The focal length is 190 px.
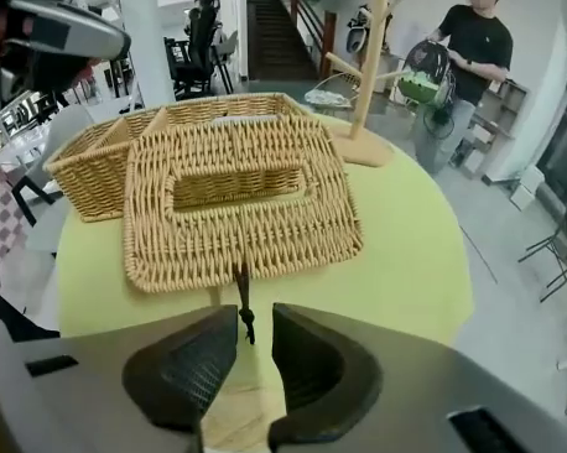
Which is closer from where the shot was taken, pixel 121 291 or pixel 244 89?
pixel 121 291

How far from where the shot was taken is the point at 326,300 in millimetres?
168

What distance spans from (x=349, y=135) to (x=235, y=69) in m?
3.416

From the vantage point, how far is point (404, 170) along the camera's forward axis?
0.300 metres

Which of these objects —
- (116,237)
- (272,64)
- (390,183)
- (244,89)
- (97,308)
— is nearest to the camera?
(97,308)

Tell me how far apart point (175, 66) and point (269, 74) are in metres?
2.064

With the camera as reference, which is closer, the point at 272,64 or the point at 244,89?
the point at 244,89

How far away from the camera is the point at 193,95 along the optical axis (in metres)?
1.513

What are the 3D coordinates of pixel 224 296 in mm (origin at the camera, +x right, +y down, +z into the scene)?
(-51, 63, 155)

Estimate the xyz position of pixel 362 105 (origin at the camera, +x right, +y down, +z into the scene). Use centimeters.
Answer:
(13.9, -20.1, 27.4)

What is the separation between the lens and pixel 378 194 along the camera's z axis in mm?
257

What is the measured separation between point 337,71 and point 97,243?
18.129 ft

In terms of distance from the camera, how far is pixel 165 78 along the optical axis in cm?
104.4

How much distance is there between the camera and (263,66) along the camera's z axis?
2647mm

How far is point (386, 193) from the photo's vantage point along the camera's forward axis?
10.26 inches

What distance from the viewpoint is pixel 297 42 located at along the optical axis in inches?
109.76

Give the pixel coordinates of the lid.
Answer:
(235, 203)

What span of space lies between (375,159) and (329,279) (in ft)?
0.754
